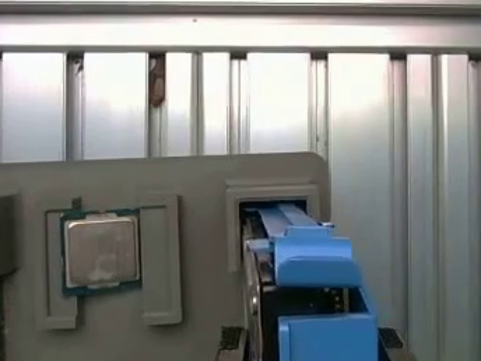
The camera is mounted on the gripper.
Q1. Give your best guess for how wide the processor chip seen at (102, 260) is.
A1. around 3.3cm

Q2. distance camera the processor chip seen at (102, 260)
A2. around 25.1cm

